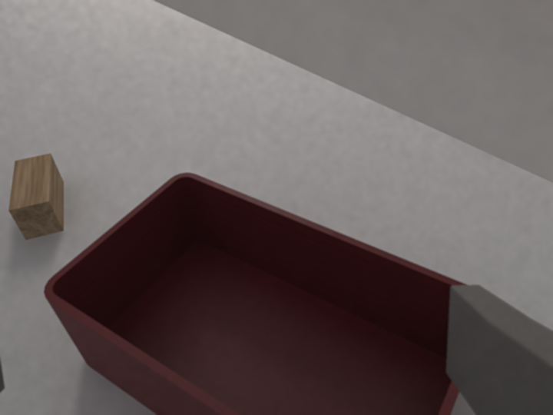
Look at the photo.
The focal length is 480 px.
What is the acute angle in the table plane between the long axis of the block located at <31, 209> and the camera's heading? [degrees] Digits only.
16
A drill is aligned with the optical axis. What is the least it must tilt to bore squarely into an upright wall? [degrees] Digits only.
43
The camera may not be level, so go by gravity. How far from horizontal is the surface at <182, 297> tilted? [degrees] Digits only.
0
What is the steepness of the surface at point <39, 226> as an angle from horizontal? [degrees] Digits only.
90
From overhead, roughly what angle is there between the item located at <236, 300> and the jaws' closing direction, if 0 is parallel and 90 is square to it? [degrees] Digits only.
35
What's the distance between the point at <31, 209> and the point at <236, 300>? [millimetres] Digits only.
110
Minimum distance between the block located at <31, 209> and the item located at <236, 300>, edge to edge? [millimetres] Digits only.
62
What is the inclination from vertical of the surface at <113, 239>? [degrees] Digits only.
1
